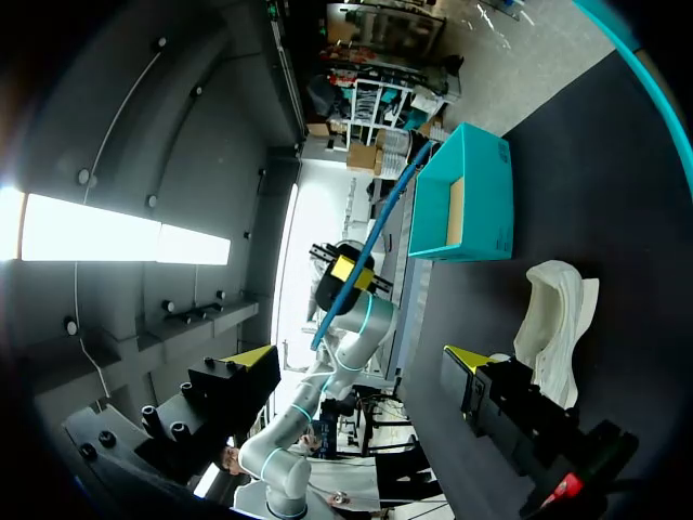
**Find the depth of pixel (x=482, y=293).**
0.517 m

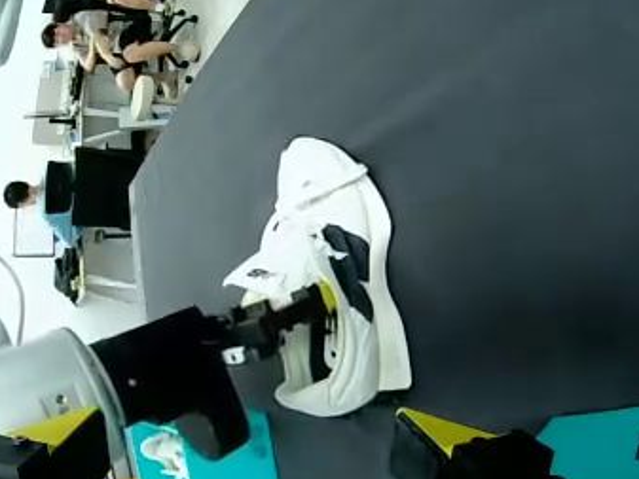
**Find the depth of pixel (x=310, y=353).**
0.376 m

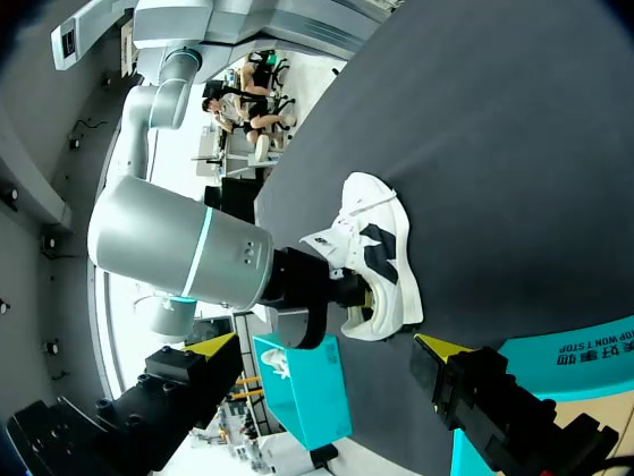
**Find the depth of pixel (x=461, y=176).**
0.282 m

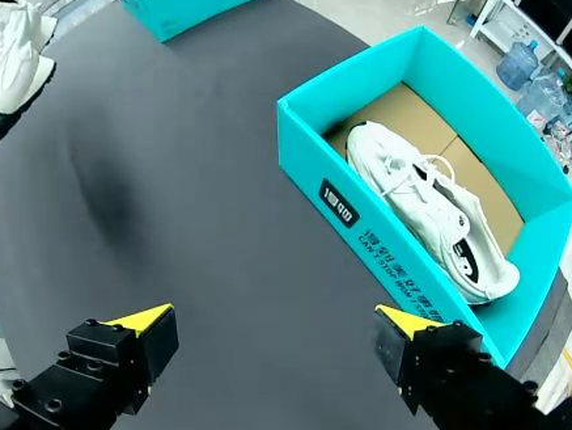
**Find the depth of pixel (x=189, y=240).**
0.360 m

